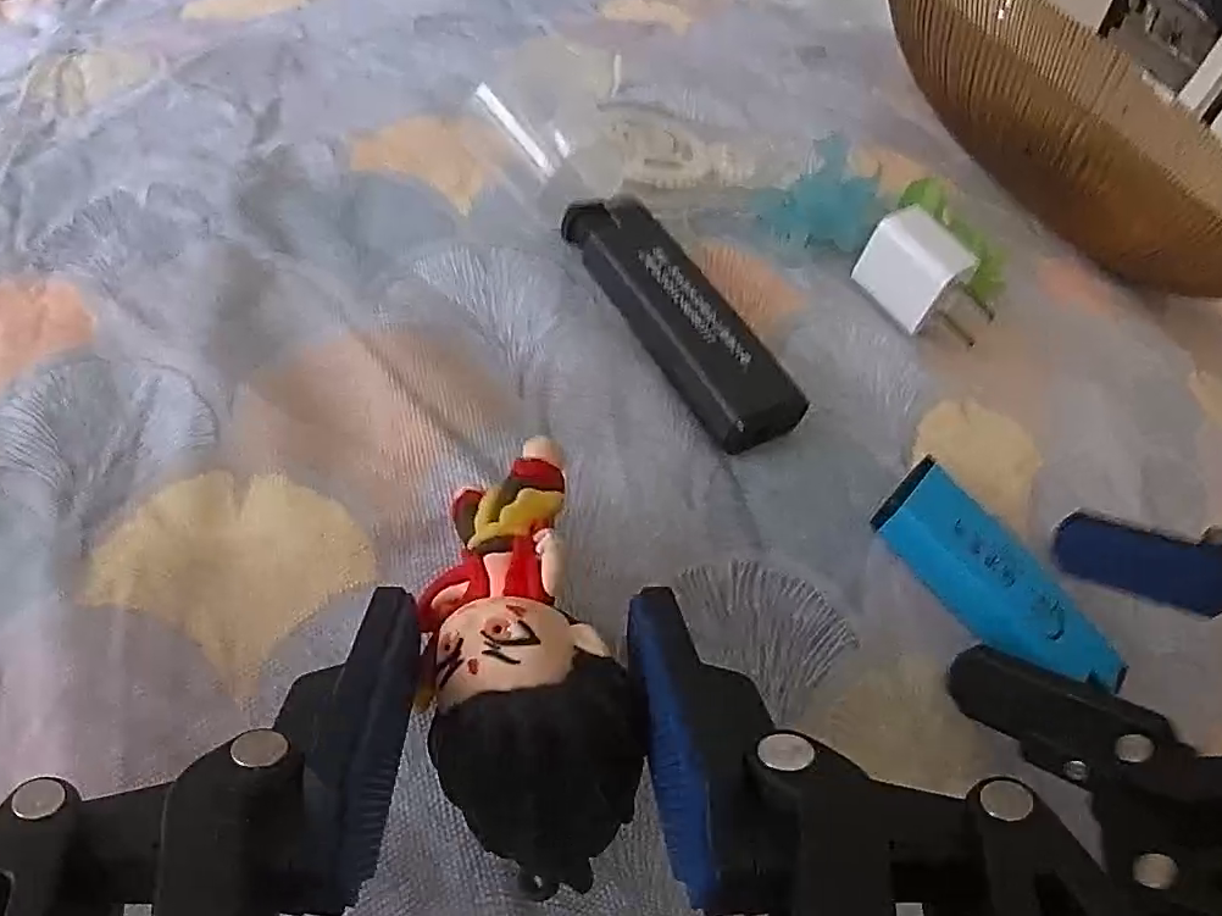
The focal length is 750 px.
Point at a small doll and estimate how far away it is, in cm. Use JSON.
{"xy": [535, 727], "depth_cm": 9.6}
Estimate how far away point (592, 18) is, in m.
0.309
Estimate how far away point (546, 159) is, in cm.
18.6
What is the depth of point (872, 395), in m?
0.188
